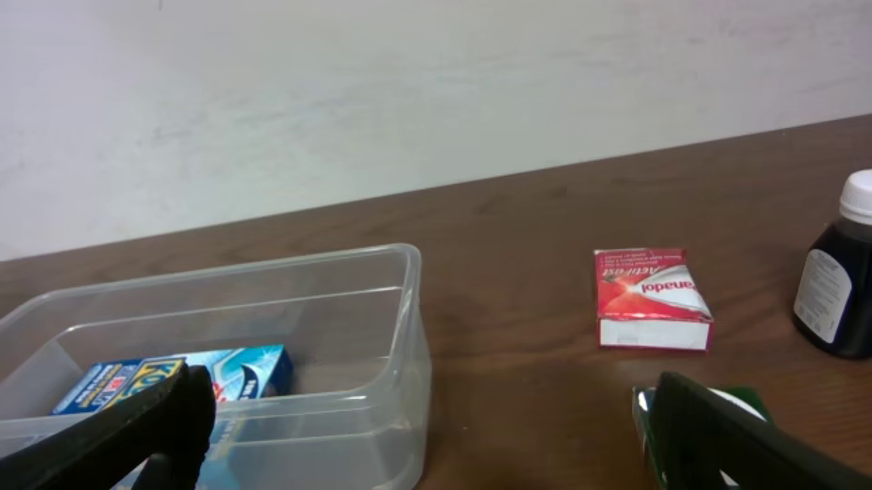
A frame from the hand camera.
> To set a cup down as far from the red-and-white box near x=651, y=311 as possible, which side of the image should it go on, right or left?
left
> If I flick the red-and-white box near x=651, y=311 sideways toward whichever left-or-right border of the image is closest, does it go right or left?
right
